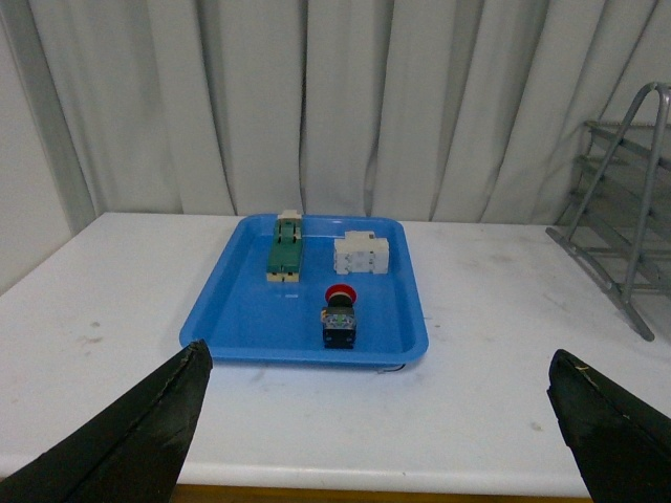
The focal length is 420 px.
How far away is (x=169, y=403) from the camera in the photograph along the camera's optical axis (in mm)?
80

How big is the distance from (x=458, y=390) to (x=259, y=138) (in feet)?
1.550

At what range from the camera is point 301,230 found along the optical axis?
2.076ft

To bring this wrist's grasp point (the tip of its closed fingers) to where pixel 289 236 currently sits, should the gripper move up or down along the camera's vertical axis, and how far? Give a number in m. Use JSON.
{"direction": "up", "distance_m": 0.053}

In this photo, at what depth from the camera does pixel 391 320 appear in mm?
513

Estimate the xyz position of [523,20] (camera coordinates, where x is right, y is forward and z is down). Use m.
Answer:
(0.257, 0.565, -0.324)

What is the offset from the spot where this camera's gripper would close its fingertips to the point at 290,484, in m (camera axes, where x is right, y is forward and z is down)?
(-0.045, 0.243, 0.167)

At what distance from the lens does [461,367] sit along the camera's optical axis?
453mm

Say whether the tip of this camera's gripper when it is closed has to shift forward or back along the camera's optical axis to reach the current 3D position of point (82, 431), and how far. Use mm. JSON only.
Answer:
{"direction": "back", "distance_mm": 33}

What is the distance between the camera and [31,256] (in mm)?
608

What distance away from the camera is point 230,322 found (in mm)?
507

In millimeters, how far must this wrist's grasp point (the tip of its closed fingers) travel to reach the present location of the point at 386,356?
333

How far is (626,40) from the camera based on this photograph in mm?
569

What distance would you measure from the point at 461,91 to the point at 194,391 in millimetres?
631

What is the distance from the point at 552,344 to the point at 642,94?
324 mm

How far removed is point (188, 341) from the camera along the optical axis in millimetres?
435

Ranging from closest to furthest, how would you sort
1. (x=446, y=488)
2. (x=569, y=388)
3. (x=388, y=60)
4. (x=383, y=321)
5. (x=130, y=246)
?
1. (x=569, y=388)
2. (x=446, y=488)
3. (x=383, y=321)
4. (x=388, y=60)
5. (x=130, y=246)

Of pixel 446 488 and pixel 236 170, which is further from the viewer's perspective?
pixel 236 170

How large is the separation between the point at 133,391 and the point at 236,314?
45.0 centimetres

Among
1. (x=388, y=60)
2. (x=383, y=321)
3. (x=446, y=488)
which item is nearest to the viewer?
(x=446, y=488)

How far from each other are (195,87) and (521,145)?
508 mm

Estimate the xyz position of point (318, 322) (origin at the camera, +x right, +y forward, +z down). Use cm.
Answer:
(-2.0, 50.8, 7.8)

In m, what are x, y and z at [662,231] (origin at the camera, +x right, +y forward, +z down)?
(0.406, 0.515, -0.033)

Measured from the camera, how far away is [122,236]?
0.692 m

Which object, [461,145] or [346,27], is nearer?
[346,27]

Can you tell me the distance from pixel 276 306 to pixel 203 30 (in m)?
0.402

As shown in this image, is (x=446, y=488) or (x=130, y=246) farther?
(x=130, y=246)
